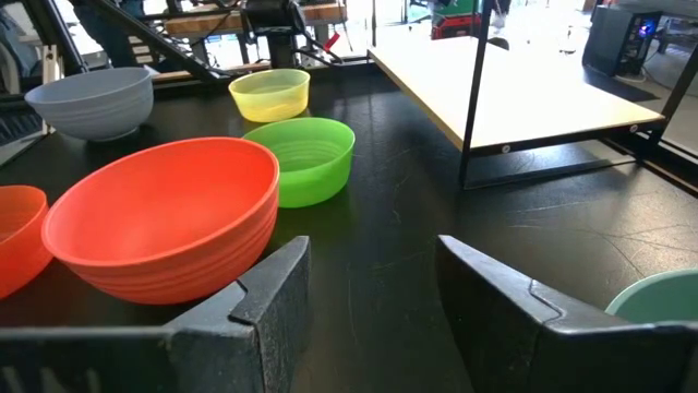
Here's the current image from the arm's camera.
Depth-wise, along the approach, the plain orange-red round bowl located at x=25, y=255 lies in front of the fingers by 14.1cm.
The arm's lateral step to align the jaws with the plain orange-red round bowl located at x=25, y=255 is 25.9cm to the left.
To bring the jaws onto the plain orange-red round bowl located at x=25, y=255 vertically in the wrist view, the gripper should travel 8.2cm down.
